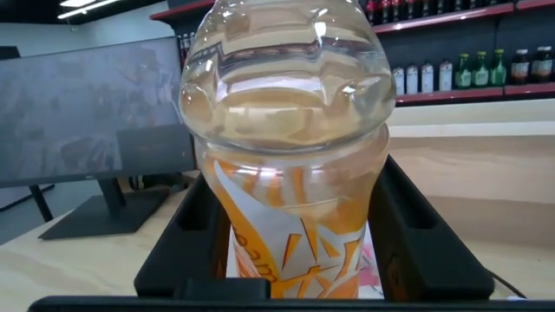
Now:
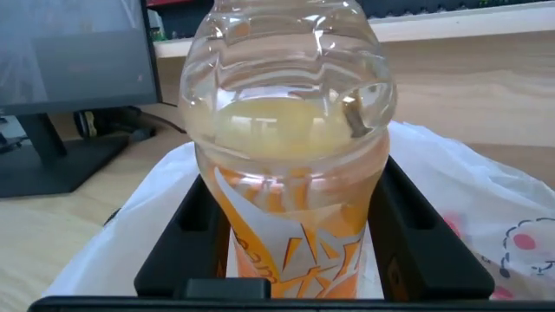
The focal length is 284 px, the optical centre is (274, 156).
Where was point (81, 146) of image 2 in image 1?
[135, 198]
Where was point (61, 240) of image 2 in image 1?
[135, 263]
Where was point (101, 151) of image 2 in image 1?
[151, 201]
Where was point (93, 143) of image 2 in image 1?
[143, 195]
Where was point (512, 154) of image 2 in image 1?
[435, 205]
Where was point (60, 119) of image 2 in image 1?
[119, 177]
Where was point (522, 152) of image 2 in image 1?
[442, 204]
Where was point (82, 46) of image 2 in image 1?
[147, 134]
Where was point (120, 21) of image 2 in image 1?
[173, 119]
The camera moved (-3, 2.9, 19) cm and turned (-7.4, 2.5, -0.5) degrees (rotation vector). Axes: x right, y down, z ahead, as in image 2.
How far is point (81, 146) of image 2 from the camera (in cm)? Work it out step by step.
Match in image 1: (135, 198)
Lens distortion: small
Corrected for the turn = (135, 198) rotated by (7.4, -2.5, 0.5) degrees = (121, 160)
Shift in x = 121 - 81 = 40 px
Pixels from centre = 121 - 274 = -153 px
Depth = (focal length · move right - pixels from centre · move ahead) / shift = (284 · (-3) - (-153) · 19) / 40 = (-852 - (-2907)) / 40 = 2055 / 40 = 51.4 cm
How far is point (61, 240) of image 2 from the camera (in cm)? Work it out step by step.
Match in image 1: (135, 263)
Lens distortion: small
Corrected for the turn = (135, 263) rotated by (7.4, -2.5, 0.5) degrees = (124, 223)
Shift in x = 124 - 61 = 63 px
Pixels from centre = 124 - 274 = -150 px
Depth = (focal length · move right - pixels from centre · move ahead) / shift = (284 · (-3) - (-150) · 19) / 63 = (-852 - (-2850)) / 63 = 1998 / 63 = 31.7 cm
